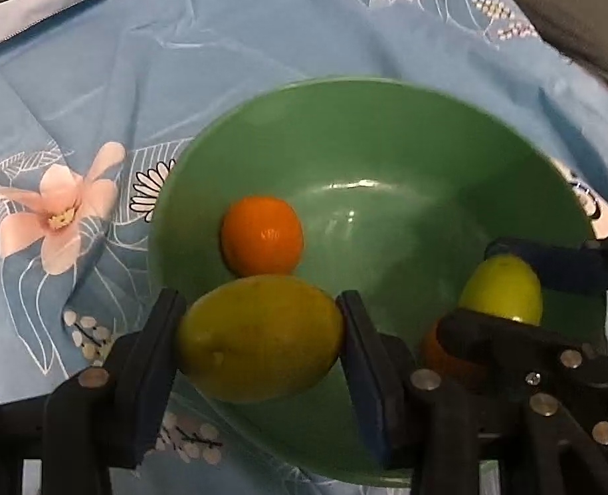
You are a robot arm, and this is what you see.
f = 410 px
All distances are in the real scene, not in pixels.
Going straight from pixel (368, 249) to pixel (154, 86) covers 8.9 inches.
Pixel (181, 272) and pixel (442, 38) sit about 16.6 inches from each other.
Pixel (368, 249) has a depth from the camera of 9.5 inches.
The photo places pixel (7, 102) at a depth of 11.3 inches.
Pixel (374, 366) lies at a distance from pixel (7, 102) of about 15.2 inches.
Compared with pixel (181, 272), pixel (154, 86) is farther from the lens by 5.8 inches.
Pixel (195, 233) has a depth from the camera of 7.3 inches.
